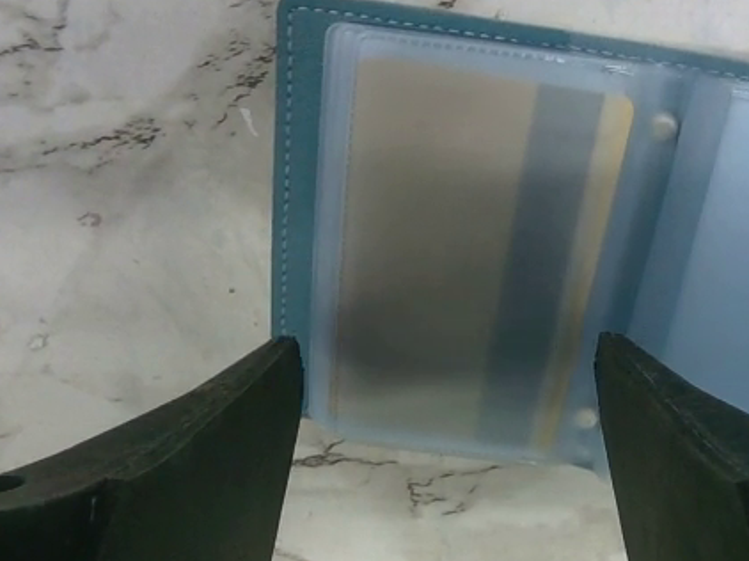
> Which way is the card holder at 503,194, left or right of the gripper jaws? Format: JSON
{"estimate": "right"}
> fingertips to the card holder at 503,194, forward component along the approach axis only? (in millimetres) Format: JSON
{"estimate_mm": 21}
